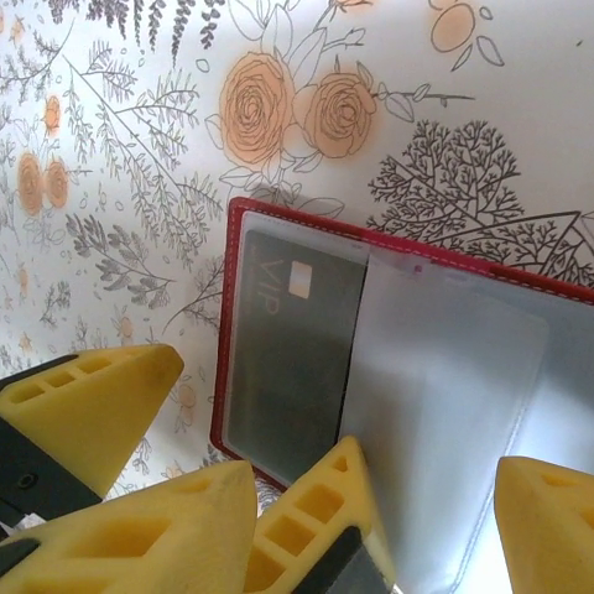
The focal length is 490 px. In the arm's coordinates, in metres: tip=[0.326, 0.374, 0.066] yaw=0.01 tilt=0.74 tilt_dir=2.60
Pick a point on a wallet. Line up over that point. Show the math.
Wallet: at (458, 361)
Going straight down, the gripper lands at: (475, 420)
Offset right in the image ≈ -0.005 m
Offset up in the image ≈ 0.015 m
Image right, in the arm's axes = (cos(yaw), sin(yaw)) = (cos(0.01), sin(0.01)) = (1.000, 0.010)
Image up, in the arm's axes = (-sin(yaw), cos(yaw)) = (-0.010, 1.000)
Move = offset right × image right + offset up × image up = -0.005 × (1.000, 0.010) + 0.015 × (-0.010, 1.000) = (-0.005, 0.015) m
Target = tip + move = (0.326, 0.374) + (-0.005, 0.015) = (0.321, 0.389) m
Length of the move = √((-0.005)² + 0.015²) = 0.016 m
Already lined up (within 0.02 m)? 0.016 < 0.02, so yes
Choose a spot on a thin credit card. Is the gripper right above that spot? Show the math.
Thin credit card: at (298, 297)
Going straight down, the gripper lands at: (475, 420)
Offset right in the image ≈ -0.062 m
Offset up in the image ≈ 0.031 m
Image right, in the arm's axes = (cos(yaw), sin(yaw)) = (cos(0.01), sin(0.01)) = (1.000, 0.010)
Image up, in the arm's axes = (-sin(yaw), cos(yaw)) = (-0.010, 1.000)
Move = offset right × image right + offset up × image up = -0.062 × (1.000, 0.010) + 0.031 × (-0.010, 1.000) = (-0.062, 0.030) m
Target = tip + move = (0.326, 0.374) + (-0.062, 0.030) = (0.264, 0.404) m
Length of the move = √((-0.062)² + 0.030²) = 0.069 m
Lined up (within 0.02 m)? 0.069 ≥ 0.02, so no
